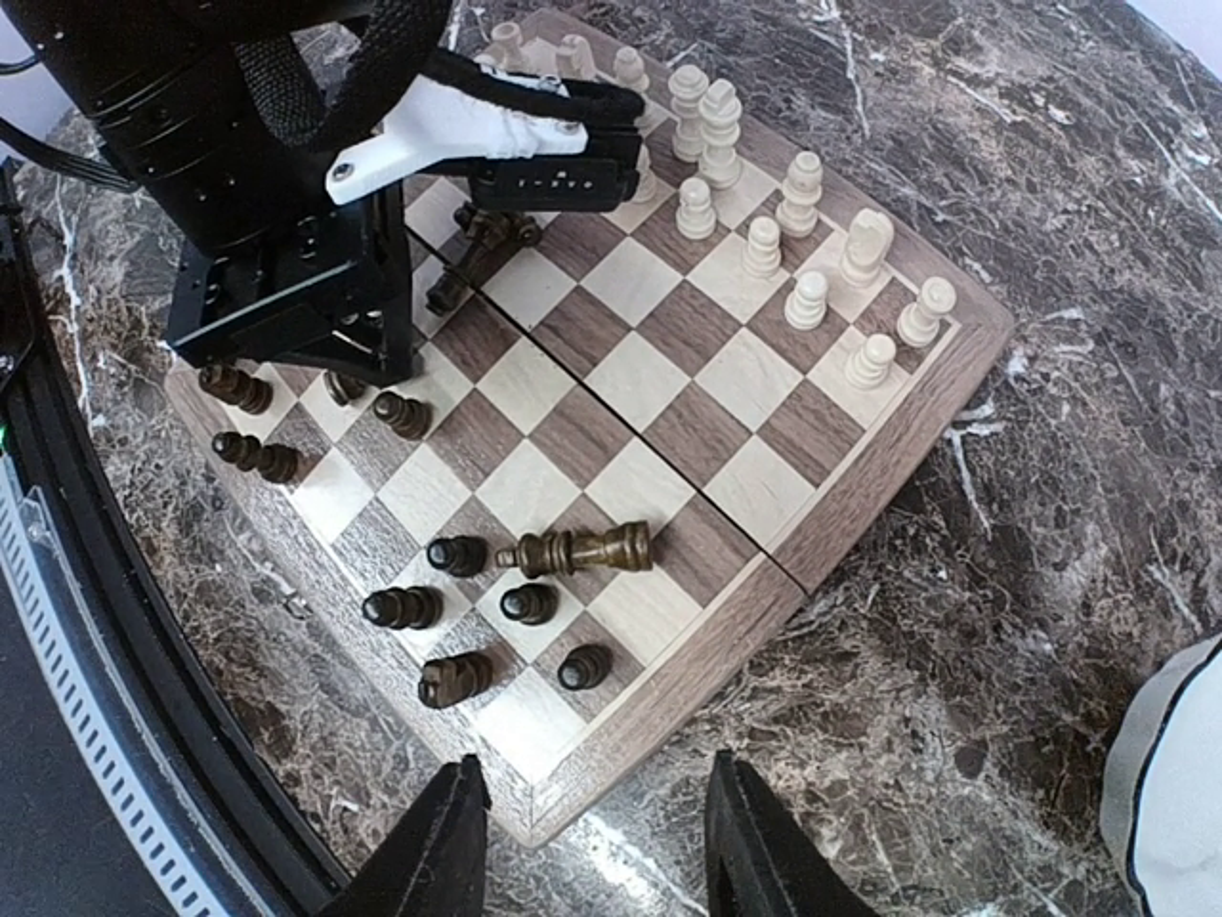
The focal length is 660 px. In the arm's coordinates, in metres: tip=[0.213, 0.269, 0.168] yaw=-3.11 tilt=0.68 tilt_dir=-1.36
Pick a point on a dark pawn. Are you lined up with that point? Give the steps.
Dark pawn: at (587, 667)
Going straight down, the gripper lands at: (650, 687)
Gap right in the image ≈ -0.021 m
Gap up in the image ≈ 0.009 m
Image right, in the arm's axes = (cos(yaw), sin(yaw)) = (cos(-3.11), sin(-3.11)) = (-1.000, -0.032)
Image up, in the arm's axes = (-sin(yaw), cos(yaw)) = (0.032, -1.000)
Move = gap right · image right + gap up · image up = -0.021 · (-1.000, -0.032) + 0.009 · (0.032, -1.000) = (0.021, -0.008) m
Goal = tip + move = (0.213, 0.269) + (0.021, -0.008) = (0.234, 0.261) m
Length of the move = √(0.021² + (-0.008)²) = 0.022 m
Lined up (within 0.02 m)? 0.022 ≥ 0.02, so no
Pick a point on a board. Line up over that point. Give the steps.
Board: at (621, 381)
Going straight down, the gripper lands at: (650, 687)
Gap right in the image ≈ -0.009 m
Gap up in the image ≈ 0.112 m
Image right, in the arm's axes = (cos(yaw), sin(yaw)) = (cos(-3.11), sin(-3.11)) = (-1.000, -0.032)
Image up, in the arm's axes = (-sin(yaw), cos(yaw)) = (0.032, -1.000)
Move = gap right · image right + gap up · image up = -0.009 · (-1.000, -0.032) + 0.112 · (0.032, -1.000) = (0.013, -0.112) m
Goal = tip + move = (0.213, 0.269) + (0.013, -0.112) = (0.226, 0.157) m
Length of the move = √(0.013² + (-0.112)²) = 0.113 m
Lined up before the move (within 0.02 m)? 0.113 ≥ 0.02, so no
